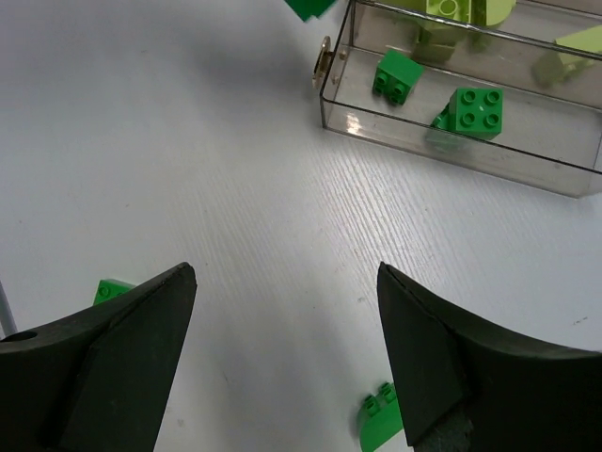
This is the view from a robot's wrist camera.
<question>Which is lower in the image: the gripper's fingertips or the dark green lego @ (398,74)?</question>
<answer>the gripper's fingertips</answer>
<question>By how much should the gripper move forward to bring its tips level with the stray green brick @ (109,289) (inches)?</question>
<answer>2.8 inches</answer>
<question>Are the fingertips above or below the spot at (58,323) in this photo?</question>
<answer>above</answer>
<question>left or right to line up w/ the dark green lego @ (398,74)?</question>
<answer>right</answer>
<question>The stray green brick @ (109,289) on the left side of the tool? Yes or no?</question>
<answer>yes</answer>
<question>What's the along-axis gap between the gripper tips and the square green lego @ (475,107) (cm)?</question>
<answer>14.9 centimeters</answer>
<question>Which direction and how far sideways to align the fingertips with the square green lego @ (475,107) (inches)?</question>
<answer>right 5.0 inches</answer>
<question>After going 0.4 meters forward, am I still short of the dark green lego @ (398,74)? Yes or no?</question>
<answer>no</answer>
